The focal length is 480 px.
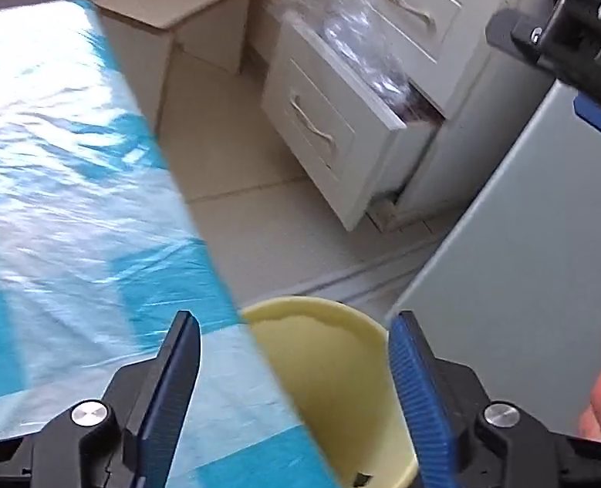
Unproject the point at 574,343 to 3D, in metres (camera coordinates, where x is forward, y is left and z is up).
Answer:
(0.406, -0.268, -0.103)

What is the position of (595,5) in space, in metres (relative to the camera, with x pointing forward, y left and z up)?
(0.423, -0.348, 0.268)

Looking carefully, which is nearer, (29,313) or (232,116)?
(29,313)

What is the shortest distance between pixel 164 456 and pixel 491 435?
0.061 metres

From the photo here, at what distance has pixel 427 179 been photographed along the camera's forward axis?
746 mm

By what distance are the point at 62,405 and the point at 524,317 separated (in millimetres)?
426

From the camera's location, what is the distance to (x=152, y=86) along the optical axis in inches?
31.20

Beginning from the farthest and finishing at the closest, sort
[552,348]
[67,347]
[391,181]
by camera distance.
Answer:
1. [391,181]
2. [552,348]
3. [67,347]

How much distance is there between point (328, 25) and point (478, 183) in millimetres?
404

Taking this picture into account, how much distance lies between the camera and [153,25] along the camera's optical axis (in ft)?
2.255

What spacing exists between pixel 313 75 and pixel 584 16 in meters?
0.657

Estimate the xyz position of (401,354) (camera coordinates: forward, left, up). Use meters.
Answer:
(0.111, -0.024, -0.027)

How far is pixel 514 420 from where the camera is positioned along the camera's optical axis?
7.6 cm

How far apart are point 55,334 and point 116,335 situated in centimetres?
2.9

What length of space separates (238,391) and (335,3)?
0.668 meters

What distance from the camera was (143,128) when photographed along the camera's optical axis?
0.968ft

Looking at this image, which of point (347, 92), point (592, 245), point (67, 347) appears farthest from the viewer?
point (347, 92)

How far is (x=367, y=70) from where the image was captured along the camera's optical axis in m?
0.656

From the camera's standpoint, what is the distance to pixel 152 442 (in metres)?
0.079

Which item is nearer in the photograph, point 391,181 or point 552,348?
point 552,348

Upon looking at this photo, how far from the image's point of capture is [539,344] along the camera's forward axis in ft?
1.444

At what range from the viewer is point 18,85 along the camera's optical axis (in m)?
0.289
